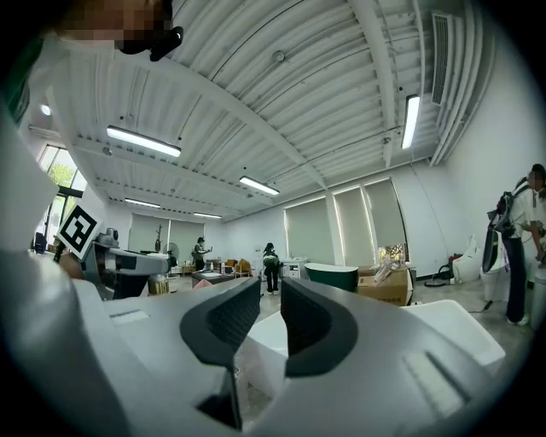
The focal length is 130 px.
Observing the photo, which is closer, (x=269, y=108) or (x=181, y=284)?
(x=269, y=108)

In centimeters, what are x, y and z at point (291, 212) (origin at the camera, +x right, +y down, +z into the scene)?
(95.3, -1.4, 556.1)

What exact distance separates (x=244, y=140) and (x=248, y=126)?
364mm

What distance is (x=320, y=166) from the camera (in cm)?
358.8

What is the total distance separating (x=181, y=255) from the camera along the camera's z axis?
6235 mm

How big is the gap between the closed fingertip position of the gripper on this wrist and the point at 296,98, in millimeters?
2519

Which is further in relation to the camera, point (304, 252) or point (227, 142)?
point (304, 252)

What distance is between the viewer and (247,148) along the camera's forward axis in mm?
2742

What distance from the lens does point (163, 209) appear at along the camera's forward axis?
565.7 centimetres

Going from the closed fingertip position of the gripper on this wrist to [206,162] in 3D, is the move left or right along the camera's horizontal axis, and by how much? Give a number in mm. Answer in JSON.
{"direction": "left", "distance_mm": 1602}

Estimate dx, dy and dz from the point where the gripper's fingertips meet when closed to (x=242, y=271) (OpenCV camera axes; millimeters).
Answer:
(-1246, 2697, 5571)

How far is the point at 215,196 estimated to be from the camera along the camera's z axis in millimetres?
5084

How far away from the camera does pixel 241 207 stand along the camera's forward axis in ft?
21.590

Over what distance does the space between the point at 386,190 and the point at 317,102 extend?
355.6cm

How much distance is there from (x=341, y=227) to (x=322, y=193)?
4.856 ft

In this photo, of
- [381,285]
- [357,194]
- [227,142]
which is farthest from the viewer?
[357,194]

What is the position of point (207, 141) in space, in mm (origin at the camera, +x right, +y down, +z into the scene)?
(-1308, -1528, 2382)

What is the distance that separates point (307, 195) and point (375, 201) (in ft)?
8.276

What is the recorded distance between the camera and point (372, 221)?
343.6cm

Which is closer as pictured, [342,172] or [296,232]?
[342,172]

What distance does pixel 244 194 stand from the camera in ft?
15.067

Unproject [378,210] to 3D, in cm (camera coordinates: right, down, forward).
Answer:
(348.8, -9.1, 341.5)

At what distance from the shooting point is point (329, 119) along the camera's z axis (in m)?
2.020

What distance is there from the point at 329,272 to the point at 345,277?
463 millimetres

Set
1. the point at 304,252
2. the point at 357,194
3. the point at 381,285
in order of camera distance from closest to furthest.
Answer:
the point at 381,285
the point at 357,194
the point at 304,252

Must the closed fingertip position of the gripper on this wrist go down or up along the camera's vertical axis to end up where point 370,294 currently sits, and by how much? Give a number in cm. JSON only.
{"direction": "down", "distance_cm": 143.9}

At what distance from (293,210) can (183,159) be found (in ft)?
14.403
